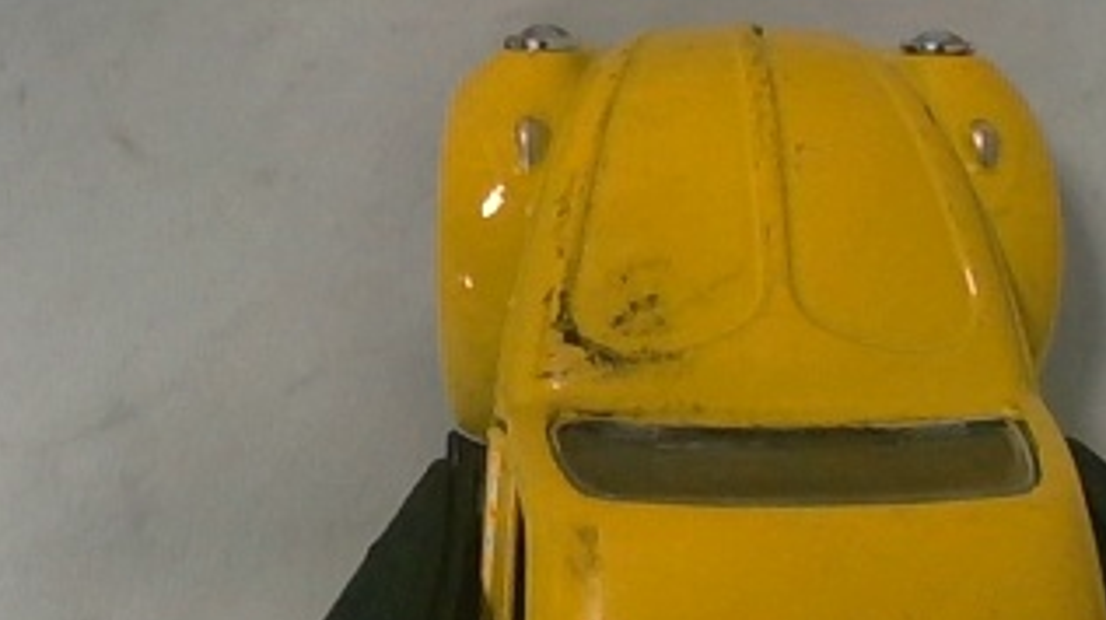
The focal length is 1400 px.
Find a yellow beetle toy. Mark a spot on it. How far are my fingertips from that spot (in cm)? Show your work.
Where the fingertips would meet: pixel (691, 491), depth ≈ 10.0 cm
Yellow beetle toy: pixel (775, 478), depth ≈ 8.3 cm
Ahead = object depth − fingertip depth = 8.3 − 10.0 = -1.7 cm
Right of the fingertips ≈ 0.4 cm
Down from the fingertips ≈ -0.5 cm
Total distance = √(ahead² + right² + down²) = √((-1.7)² + 0.4² + (-0.5)²) = 1.8 cm
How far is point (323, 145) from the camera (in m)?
0.123
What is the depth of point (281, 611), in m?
0.111
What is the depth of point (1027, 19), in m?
0.132
